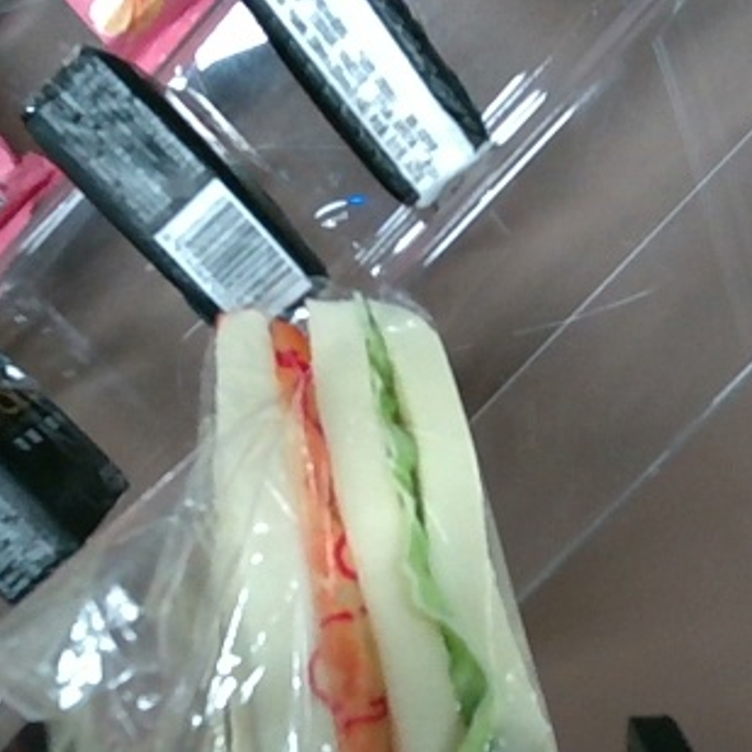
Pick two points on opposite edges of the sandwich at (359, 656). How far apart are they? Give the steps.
Physical span ≈ 5.4 cm
Endpoints: (222, 677), (520, 632)
Apparent span = sqrt((520 - 222)^2 + (677 - 632)^2) = 301 px
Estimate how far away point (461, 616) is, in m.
0.170
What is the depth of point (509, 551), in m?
0.384
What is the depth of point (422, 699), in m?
0.159
